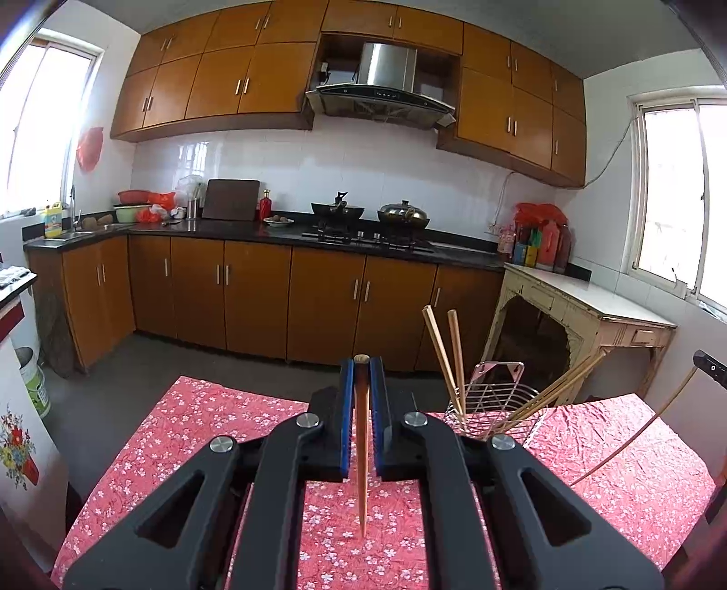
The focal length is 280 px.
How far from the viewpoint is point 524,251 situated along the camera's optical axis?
1723 mm

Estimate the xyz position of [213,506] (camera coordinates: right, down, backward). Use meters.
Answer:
(-0.033, 0.047, -0.042)

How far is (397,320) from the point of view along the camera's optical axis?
146.0 centimetres

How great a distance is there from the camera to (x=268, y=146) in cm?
163.9

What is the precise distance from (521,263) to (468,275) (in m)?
0.672

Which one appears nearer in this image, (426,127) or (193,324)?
(193,324)

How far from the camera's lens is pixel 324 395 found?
92mm

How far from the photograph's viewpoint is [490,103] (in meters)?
1.267

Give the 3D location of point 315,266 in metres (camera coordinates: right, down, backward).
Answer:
(-0.229, -0.138, -1.347)

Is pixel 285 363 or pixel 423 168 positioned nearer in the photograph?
pixel 285 363

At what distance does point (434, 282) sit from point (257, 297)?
0.910m

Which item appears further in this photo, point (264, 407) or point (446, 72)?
point (446, 72)

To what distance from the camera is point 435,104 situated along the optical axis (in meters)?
1.225

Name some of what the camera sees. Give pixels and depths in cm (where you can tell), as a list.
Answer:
- wire utensil basket [493, 409]
- wooden chopstick [361, 454]
- red flowered tablecloth [191, 436]: 30.5 cm

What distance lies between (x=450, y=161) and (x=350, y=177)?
27.80 inches

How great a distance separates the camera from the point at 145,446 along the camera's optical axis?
25.2 cm

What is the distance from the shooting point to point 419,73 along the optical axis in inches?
59.15

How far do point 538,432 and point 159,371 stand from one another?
1617 mm
